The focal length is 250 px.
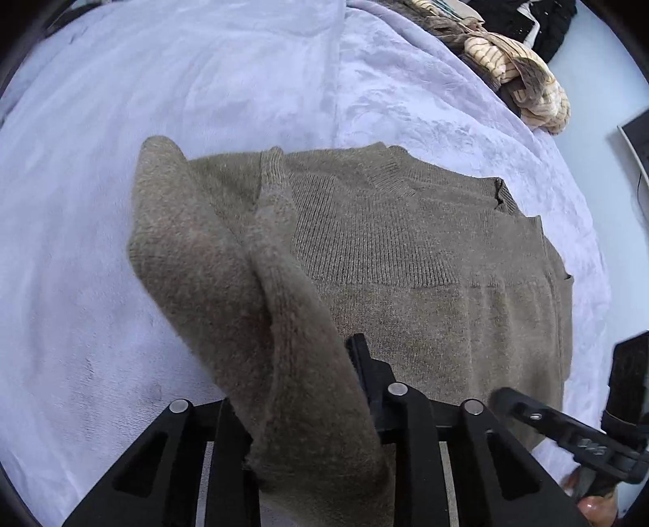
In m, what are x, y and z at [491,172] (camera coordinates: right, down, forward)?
(0.193, -0.120, 0.229)

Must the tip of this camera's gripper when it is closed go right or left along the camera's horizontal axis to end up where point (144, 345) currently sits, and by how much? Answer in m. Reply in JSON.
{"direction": "left", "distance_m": 0.103}

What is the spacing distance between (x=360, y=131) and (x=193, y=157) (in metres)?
0.14

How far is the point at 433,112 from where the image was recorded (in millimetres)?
225

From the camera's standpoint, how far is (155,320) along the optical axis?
0.371ft

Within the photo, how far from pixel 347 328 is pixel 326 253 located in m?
0.05

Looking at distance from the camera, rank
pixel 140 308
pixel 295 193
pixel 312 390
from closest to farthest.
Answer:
1. pixel 312 390
2. pixel 140 308
3. pixel 295 193

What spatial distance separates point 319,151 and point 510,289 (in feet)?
0.70

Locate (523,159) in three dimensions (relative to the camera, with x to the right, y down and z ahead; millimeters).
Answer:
(290, -171, 254)

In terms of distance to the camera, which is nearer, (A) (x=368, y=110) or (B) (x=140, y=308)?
(B) (x=140, y=308)

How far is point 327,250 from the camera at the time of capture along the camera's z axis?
0.15m

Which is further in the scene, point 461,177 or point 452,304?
point 461,177

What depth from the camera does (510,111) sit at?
11.33 inches

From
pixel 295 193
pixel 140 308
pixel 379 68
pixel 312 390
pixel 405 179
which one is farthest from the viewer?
pixel 379 68

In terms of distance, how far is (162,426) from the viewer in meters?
0.05

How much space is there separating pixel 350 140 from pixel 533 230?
24.7 cm

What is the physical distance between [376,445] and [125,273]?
0.15 m

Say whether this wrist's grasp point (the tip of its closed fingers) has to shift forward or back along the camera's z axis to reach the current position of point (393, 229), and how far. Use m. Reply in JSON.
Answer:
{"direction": "forward", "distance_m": 0.038}

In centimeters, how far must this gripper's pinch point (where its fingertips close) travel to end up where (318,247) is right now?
5.5

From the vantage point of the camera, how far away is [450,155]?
21.5 centimetres

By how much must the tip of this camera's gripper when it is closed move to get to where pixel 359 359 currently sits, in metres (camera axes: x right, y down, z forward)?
(0.013, 0.001, -0.030)

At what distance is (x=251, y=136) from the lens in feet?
0.53

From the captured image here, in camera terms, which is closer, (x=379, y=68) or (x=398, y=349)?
(x=398, y=349)

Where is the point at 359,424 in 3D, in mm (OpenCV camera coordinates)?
(9, 44, 62)

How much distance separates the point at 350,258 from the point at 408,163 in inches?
4.38

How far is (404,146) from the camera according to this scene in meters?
0.20

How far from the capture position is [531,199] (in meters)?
0.24
